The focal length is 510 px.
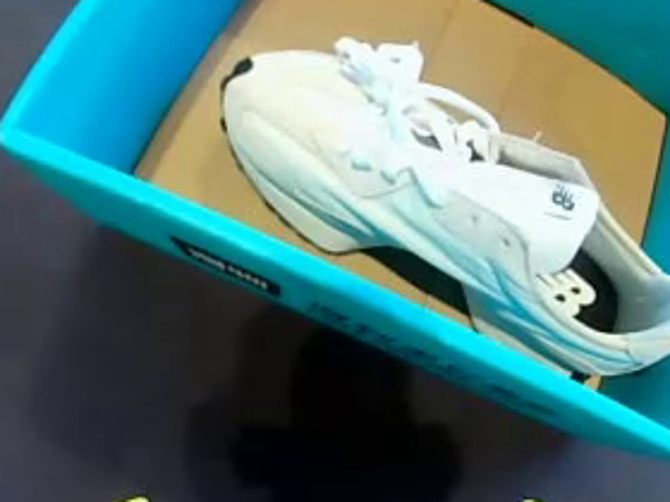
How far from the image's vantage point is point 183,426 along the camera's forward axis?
11.32 inches

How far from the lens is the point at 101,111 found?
0.780 feet

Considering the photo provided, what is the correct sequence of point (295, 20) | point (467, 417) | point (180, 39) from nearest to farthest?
point (180, 39)
point (467, 417)
point (295, 20)

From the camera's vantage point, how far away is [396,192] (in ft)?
0.779

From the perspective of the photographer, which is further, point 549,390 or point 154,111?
point 154,111

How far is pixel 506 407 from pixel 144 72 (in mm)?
308

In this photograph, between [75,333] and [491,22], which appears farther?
[491,22]

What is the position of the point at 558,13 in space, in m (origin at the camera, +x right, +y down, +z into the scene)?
(0.173, -0.195, 0.341)

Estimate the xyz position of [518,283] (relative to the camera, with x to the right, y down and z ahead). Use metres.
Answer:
(0.083, 0.013, 0.219)

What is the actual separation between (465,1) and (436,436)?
0.332 m

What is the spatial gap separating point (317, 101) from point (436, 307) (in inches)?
5.80

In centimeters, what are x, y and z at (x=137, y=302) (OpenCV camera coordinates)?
(-12.4, 3.0, 30.0)

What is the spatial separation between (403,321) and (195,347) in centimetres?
16.7

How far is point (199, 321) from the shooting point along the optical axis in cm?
30.2

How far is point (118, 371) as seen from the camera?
0.950ft

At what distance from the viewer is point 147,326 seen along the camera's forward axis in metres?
0.297

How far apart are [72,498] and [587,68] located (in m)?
0.507

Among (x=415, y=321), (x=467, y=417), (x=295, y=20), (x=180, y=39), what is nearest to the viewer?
(x=415, y=321)

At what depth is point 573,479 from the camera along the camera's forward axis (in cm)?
30.6

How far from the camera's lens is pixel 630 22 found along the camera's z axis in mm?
307

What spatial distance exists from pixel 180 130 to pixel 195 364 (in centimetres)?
15.4

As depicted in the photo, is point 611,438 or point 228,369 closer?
point 611,438

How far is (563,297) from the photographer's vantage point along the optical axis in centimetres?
28.2
